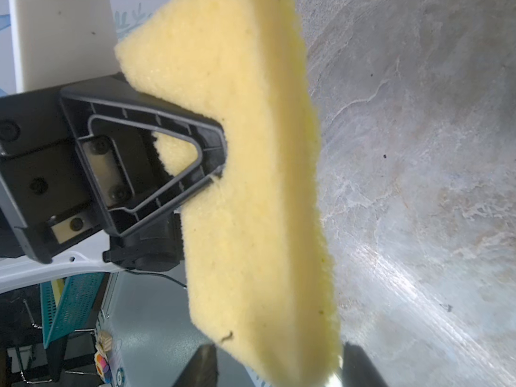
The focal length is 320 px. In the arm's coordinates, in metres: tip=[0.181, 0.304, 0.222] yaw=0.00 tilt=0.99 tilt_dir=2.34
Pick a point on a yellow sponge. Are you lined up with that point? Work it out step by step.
Yellow sponge: pixel (256, 167)
Going straight down, the gripper lands at: (477, 288)
Error right in the image ≈ 0.000 m
Error up in the image ≈ 0.053 m
Image right, in the arm's axes = (cos(yaw), sin(yaw)) = (cos(0.00), sin(0.00)) = (1.000, 0.000)
Image up, in the arm's axes = (-sin(yaw), cos(yaw)) = (0.000, 1.000)
Move = error right × image right + error up × image up = 0.000 × (1.000, 0.000) + 0.053 × (0.000, 1.000) = (0.000, 0.053) m
Goal = tip + move = (0.181, 0.304) + (0.000, 0.053) = (0.181, 0.357) m
Length of the move = √(0.000² + 0.053²) = 0.053 m
Lined up (within 0.02 m)? 0.053 ≥ 0.02, so no
